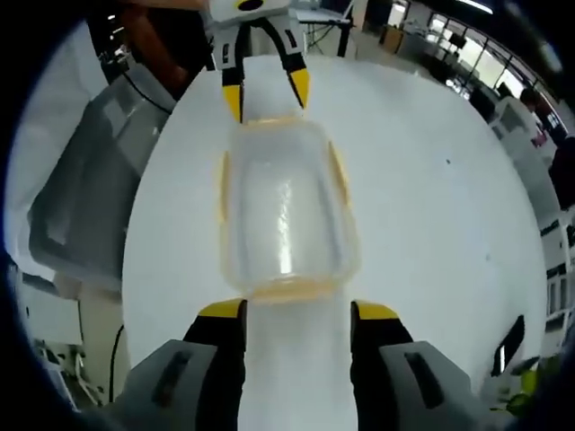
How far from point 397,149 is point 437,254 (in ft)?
0.612

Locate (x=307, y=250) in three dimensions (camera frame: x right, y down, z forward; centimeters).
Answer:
(1.4, 3.5, 21.0)

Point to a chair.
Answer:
(85,197)

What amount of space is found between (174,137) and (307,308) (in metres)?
0.357

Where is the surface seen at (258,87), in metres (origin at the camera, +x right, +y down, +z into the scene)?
(-0.083, -0.294, 0.347)

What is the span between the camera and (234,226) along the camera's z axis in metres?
0.218

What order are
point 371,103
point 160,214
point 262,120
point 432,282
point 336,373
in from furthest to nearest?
point 371,103 → point 262,120 → point 160,214 → point 432,282 → point 336,373

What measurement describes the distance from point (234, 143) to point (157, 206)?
15.4cm

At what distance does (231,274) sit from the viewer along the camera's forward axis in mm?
196

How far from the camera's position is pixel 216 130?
285mm

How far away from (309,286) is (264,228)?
83 mm

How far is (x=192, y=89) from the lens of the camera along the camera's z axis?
363 millimetres

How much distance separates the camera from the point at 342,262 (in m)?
0.205

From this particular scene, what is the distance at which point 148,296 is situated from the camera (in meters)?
0.176

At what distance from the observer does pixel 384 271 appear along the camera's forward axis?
0.201 meters

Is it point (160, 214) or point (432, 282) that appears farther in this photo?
point (160, 214)

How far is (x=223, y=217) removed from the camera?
8.76 inches

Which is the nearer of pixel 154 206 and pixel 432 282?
pixel 432 282
